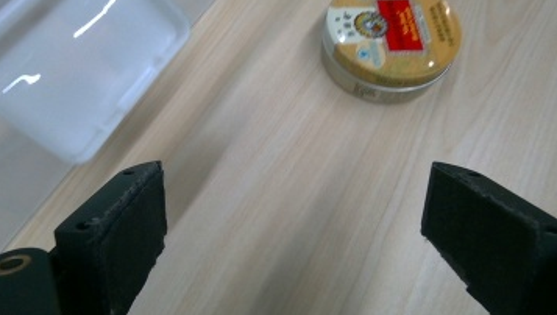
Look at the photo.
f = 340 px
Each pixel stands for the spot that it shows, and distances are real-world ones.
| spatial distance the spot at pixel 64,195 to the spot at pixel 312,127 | 5.1 inches |
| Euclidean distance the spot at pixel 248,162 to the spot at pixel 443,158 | 3.9 inches |
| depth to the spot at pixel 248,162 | 6.7 inches |
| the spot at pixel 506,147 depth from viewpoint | 7.0 inches |
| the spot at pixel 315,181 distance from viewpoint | 6.6 inches |
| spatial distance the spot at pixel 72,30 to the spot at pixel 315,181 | 4.6 inches |
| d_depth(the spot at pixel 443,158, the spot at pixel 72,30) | 2.6 inches |
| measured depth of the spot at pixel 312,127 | 7.1 inches |
